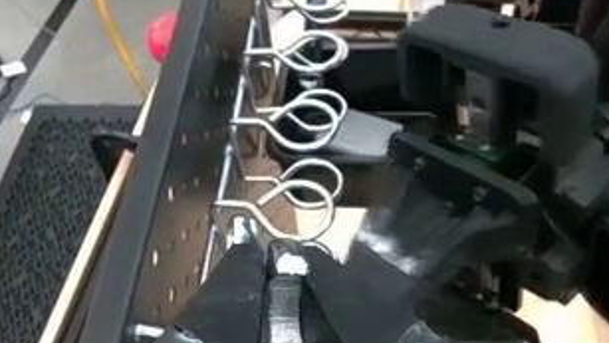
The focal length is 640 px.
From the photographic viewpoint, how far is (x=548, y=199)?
24.3 cm

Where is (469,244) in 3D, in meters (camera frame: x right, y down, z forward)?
(0.056, 0.025, 0.232)

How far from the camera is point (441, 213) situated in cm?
24.5

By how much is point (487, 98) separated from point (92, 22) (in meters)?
2.335

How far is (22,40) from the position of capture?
2.282 metres

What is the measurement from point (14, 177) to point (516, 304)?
3.128 ft

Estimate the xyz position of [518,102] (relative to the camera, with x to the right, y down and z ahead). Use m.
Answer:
(0.071, -0.024, 0.227)

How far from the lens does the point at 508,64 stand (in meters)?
0.212

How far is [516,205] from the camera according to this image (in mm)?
227

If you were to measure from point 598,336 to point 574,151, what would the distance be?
1.518 ft

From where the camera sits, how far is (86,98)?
6.784ft

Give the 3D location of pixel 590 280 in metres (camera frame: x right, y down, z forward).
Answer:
(0.112, 0.043, 0.269)

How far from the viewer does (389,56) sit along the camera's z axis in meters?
0.455

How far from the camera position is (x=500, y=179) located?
23.3 centimetres

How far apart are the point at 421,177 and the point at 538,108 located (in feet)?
0.166

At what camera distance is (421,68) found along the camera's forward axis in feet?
0.796

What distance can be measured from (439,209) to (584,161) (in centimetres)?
5.2
